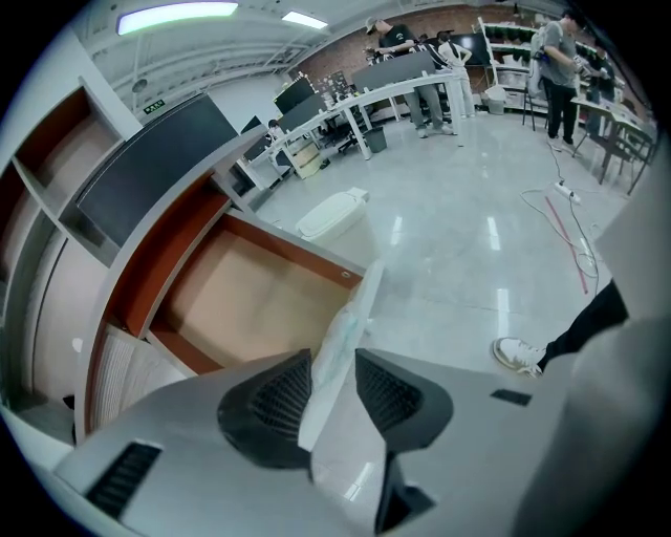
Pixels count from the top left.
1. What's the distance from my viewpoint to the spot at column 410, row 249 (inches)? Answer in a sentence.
By my estimate, the spot at column 410, row 249 is 33.7 inches from the camera.
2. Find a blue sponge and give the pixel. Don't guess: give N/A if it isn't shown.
N/A
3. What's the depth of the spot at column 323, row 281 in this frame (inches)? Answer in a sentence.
The range from the camera to the spot at column 323, row 281 is 9.5 inches.
